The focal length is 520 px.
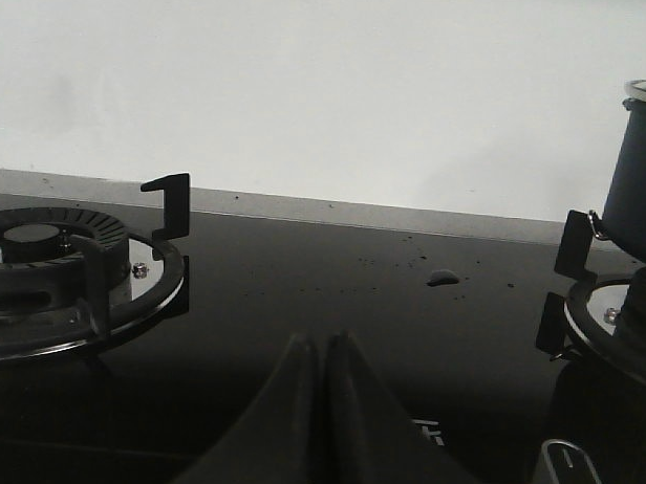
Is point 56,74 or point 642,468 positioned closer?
point 642,468

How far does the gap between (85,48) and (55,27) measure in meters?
0.034

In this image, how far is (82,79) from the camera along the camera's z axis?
538 mm

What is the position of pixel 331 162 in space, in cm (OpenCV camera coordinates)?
(1.0, -8.7, 56.4)

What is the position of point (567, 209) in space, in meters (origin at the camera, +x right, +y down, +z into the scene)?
(0.271, -0.037, 0.574)

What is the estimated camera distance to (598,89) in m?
0.526

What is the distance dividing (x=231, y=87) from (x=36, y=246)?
0.947 ft

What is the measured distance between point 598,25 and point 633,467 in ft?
1.419

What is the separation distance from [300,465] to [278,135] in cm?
50.9

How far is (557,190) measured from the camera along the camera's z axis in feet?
1.859

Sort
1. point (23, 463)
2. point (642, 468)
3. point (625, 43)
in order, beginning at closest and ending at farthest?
point (23, 463) < point (642, 468) < point (625, 43)

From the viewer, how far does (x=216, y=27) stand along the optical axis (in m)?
0.513

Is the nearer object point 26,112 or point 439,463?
point 439,463

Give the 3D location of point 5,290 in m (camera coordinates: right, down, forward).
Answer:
(-0.172, 0.026, 0.284)

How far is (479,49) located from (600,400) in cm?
36.4

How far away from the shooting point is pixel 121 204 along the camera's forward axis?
50.4cm

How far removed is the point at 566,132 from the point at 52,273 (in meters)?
0.496

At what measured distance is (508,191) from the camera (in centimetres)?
56.9

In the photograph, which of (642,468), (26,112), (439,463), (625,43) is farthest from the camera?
(26,112)

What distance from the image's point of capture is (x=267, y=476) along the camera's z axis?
6.5 centimetres

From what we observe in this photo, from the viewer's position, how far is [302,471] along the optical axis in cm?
6.6

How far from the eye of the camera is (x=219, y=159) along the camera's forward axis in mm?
565

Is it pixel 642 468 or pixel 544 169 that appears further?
pixel 544 169
